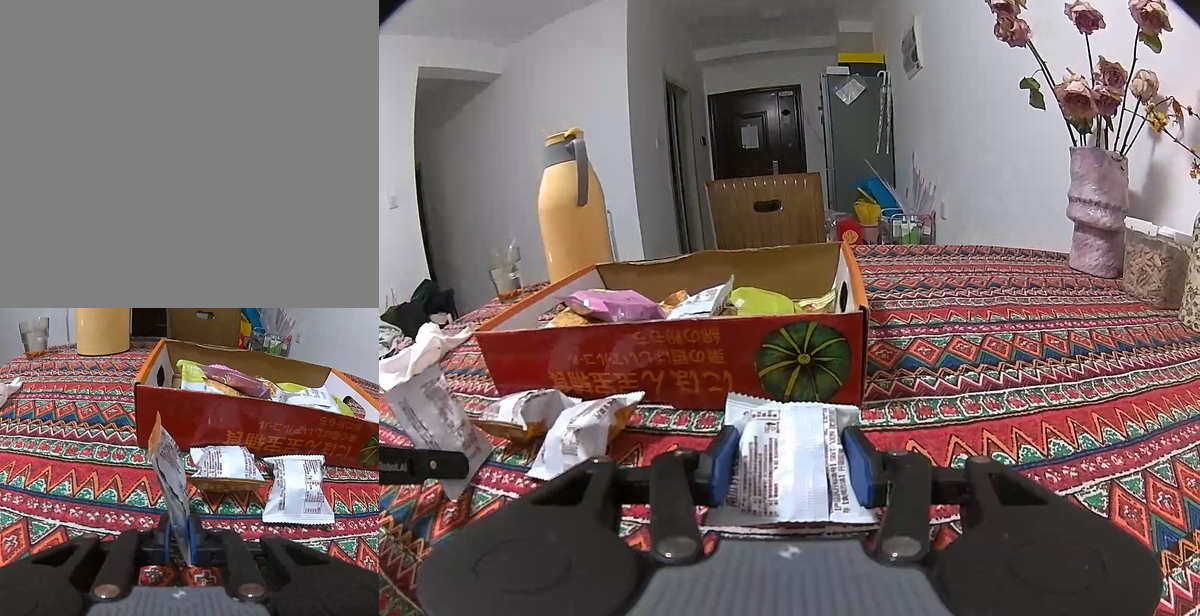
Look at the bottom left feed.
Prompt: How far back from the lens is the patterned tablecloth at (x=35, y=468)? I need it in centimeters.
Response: 21.1 cm

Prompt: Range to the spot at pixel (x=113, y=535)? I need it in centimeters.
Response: 16.8 cm

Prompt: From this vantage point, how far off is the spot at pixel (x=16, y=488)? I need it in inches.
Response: 7.4 in

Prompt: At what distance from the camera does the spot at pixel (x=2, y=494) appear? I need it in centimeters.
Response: 17.8 cm

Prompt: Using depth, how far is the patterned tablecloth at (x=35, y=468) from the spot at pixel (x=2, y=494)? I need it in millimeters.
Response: 44 mm

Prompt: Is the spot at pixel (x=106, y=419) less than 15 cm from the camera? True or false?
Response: false

